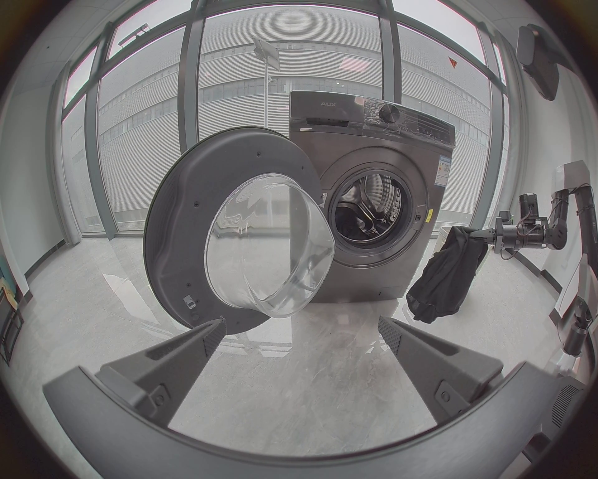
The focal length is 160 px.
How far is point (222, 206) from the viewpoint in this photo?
226 mm

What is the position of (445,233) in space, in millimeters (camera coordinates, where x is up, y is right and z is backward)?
(34, 812, -699)

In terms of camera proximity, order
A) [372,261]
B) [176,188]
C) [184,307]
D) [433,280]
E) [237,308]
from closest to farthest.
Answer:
[176,188], [184,307], [237,308], [433,280], [372,261]

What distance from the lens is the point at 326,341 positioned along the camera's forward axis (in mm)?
583

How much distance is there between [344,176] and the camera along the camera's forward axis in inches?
18.77

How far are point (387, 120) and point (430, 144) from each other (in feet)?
0.59

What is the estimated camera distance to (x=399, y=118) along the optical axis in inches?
14.41

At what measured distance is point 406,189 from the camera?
1.574ft

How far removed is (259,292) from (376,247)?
47.4 centimetres

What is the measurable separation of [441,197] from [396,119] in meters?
0.34

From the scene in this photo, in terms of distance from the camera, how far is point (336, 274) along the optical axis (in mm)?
656

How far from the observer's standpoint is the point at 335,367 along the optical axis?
1.602 feet

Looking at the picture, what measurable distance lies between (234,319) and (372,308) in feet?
2.21

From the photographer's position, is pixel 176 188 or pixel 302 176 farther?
pixel 302 176

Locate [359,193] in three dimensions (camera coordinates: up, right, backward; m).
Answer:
(0.228, 0.304, -0.761)

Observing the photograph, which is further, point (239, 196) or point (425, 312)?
point (425, 312)

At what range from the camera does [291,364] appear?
0.50 m

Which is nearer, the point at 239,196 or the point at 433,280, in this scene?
the point at 239,196

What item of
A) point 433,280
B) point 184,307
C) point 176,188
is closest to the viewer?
point 176,188

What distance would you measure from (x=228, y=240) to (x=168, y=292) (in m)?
0.12

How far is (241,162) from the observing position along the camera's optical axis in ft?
0.74

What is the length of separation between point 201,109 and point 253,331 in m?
1.53

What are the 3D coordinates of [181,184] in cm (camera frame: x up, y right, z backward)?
(6.9, -14.8, -17.1)
